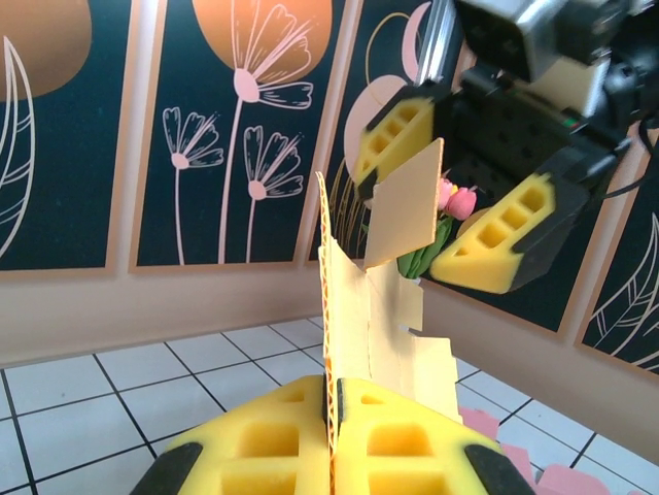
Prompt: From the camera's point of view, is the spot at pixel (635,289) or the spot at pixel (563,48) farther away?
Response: the spot at pixel (635,289)

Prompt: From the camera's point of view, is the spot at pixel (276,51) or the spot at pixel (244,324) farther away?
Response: the spot at pixel (244,324)

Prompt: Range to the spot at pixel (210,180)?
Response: 64.9 cm

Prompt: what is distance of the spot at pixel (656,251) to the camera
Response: 64.1 cm

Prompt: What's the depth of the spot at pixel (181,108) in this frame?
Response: 58.4 cm

